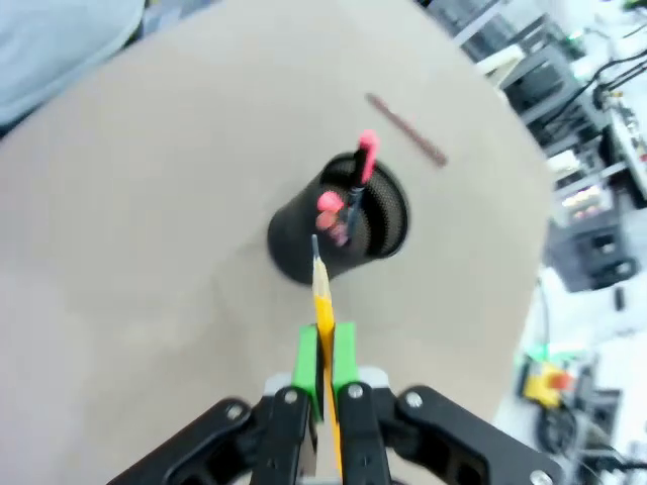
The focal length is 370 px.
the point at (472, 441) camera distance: 8.0 cm
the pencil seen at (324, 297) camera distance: 14.5 cm
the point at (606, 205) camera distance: 221.7 cm
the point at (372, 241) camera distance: 28.5 cm
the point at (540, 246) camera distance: 55.2 cm
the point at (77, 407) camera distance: 21.6 cm
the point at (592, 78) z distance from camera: 148.6 cm
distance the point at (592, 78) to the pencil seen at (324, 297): 222.9 cm
